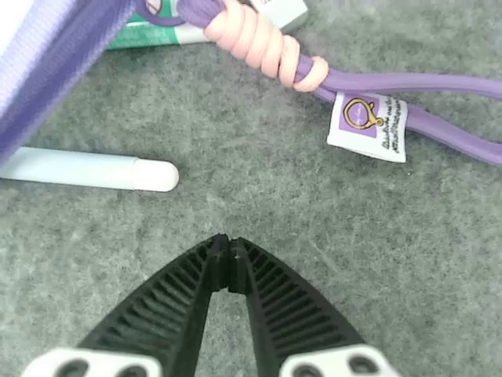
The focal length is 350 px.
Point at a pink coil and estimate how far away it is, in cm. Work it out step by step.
Pixel: (262, 47)
Opposite edges: (217, 15), (322, 81)
Span in the image = √((322 − 217)² + (81 − 15)²) = 124 px
Real span ≈ 4.2 cm
Depth = focal length × real span ÷ span in the image = 350 × 4.2 ÷ 124 = 11.9 cm
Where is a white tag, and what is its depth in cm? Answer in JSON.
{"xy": [367, 126], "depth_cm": 12.9}
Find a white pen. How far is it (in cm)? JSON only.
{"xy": [85, 169], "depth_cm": 12.5}
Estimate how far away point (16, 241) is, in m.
0.132
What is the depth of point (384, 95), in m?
0.137
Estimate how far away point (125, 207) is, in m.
0.135
